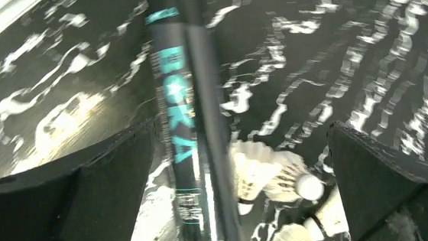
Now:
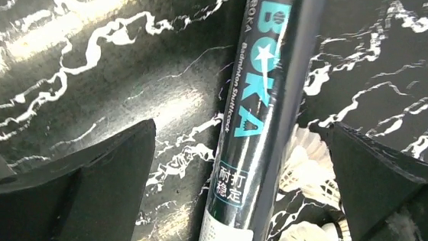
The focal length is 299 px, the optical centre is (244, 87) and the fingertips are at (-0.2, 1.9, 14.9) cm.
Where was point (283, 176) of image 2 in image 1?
[239, 186]
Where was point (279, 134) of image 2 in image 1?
[212, 147]
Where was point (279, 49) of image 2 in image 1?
[185, 80]
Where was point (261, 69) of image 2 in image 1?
[176, 100]
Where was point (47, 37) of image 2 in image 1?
out of view
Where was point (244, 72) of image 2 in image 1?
[165, 109]
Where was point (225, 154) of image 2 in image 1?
[177, 181]
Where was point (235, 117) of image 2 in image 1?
[172, 147]
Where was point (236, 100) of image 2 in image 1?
[168, 134]
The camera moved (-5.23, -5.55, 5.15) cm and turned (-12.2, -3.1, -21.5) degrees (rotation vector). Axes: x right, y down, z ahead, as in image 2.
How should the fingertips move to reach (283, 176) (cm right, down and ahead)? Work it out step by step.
In image 1: (239, 186)
Lens distortion: small
Without the rotation = (239, 186) rotated by (12.2, 3.1, 21.5) degrees = (232, 115)
Disparity in y = 115 - 176 = -61 px
Pixels from centre = 115 - 87 = 28 px
Depth = (focal length * move down - pixels from centre * move ahead) / disparity = (299 * (-5.55) - 28 * 5.15) / (-61) = (-1659.45 - 144.2) / (-61) = -1803.65 / (-61) = 29.6 cm
Right of the camera = (x - centre x) * depth / focal length = (283 - 244) * 29.6 / 299 = 3.9 cm
Down from the camera = (y - centre y) * depth / focal length = (176 - 87) * 29.6 / 299 = 8.8 cm
Offset = (right, down, depth) - fingertips = (3.9, 8.8, 29.6) - (-0.2, 1.9, 14.9) = (4.1, 6.9, 14.7) cm
If I closed now, would that point be between the fingertips? no
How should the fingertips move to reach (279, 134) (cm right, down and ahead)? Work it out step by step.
In image 1: (212, 147)
Lens distortion: small
Without the rotation = (212, 147) rotated by (12.2, 3.1, 21.5) degrees = (221, 71)
Disparity in y = 71 - 134 = -63 px
Pixels from centre = 71 - 87 = -16 px
Depth = (focal length * move down - pixels from centre * move ahead) / disparity = (299 * (-5.55) - (-16) * 5.15) / (-63) = (-1659.45 - (-82.4)) / (-63) = -1577.05 / (-63) = 25.0 cm
Right of the camera = (x - centre x) * depth / focal length = (279 - 244) * 25.0 / 299 = 2.9 cm
Down from the camera = (y - centre y) * depth / focal length = (134 - 87) * 25.0 / 299 = 3.9 cm
Offset = (right, down, depth) - fingertips = (2.9, 3.9, 25.0) - (-0.2, 1.9, 14.9) = (3.1, 2.0, 10.1) cm
If I closed now, would that point be between the fingertips? no
